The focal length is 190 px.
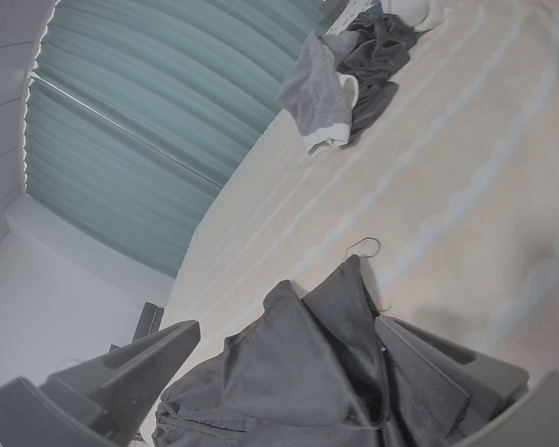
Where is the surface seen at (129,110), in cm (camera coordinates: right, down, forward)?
(-122.8, -92.3, 119.0)

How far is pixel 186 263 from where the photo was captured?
3.479 feet

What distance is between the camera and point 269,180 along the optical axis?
1.620 feet

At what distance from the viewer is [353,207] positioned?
20.3 centimetres

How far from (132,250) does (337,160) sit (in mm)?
2747

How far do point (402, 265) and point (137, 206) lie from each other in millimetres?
2317

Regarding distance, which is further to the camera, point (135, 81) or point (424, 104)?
point (135, 81)

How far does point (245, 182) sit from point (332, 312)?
2.194ft

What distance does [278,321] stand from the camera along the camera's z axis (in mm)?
197

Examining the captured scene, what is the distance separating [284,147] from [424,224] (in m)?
0.48

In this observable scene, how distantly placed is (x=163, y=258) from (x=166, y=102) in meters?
1.88

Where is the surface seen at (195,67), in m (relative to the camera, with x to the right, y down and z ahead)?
(-0.618, -1.142, 1.107)

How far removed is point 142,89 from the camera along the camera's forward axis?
111.1 centimetres

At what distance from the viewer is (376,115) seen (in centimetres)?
23.6

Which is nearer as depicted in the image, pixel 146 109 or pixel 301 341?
pixel 301 341

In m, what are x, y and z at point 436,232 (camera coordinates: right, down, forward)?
(0.114, 0.006, 0.117)

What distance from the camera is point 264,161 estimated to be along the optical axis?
670mm

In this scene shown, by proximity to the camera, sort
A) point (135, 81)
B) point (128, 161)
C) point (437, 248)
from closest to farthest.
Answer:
point (437, 248), point (135, 81), point (128, 161)

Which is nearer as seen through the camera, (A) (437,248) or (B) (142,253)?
(A) (437,248)

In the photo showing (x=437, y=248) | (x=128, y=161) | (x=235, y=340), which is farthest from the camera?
(x=128, y=161)

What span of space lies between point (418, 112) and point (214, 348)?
468 mm

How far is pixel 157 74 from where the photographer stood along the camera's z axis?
42.22 inches

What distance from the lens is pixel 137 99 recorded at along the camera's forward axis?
1.15 meters
